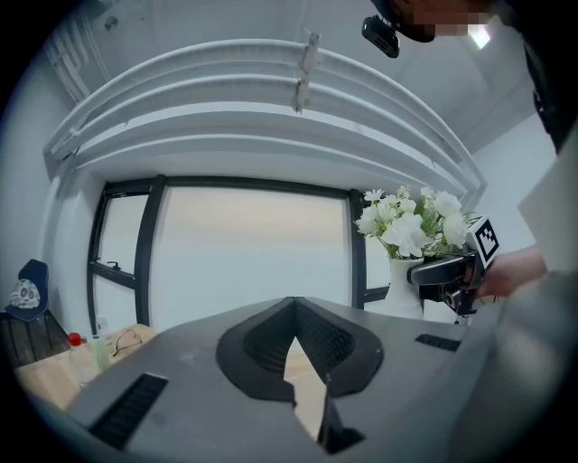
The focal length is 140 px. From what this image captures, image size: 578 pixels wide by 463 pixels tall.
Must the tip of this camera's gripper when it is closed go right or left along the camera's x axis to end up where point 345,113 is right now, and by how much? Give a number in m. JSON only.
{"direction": "right", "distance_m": 0.306}

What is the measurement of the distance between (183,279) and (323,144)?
4.466 ft

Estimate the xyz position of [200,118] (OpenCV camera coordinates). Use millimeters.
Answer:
(-579, -719, 627)

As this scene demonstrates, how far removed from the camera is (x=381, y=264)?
1.04 m

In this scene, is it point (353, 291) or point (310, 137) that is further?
point (353, 291)

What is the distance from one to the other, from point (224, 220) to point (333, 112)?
0.99m

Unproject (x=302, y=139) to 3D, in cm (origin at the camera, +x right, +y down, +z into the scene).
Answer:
(8.1, -61.3, 81.1)

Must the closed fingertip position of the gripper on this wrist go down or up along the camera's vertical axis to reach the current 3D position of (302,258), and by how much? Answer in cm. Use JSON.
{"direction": "down", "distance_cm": 14.1}

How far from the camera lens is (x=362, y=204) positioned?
1.09 m

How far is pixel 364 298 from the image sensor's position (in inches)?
35.95

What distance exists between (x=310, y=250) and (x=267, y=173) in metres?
0.64

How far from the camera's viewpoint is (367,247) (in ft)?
3.41

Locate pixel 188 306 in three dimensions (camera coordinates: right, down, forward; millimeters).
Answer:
(-716, 522, 752)

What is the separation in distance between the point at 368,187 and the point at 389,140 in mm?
414

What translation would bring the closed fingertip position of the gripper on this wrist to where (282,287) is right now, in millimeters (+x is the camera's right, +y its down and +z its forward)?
(-67, 333, 796)

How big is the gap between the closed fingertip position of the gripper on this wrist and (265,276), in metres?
0.85

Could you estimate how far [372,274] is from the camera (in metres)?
1.01

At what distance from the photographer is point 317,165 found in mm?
832

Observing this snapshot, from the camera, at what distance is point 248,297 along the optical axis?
85.0cm

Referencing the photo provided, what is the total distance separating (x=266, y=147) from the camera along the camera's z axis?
737 millimetres

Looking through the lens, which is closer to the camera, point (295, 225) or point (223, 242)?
point (223, 242)

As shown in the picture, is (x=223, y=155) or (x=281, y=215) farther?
(x=281, y=215)

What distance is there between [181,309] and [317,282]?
1013 millimetres

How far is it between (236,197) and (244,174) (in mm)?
187

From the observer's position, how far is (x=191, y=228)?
34.27 inches
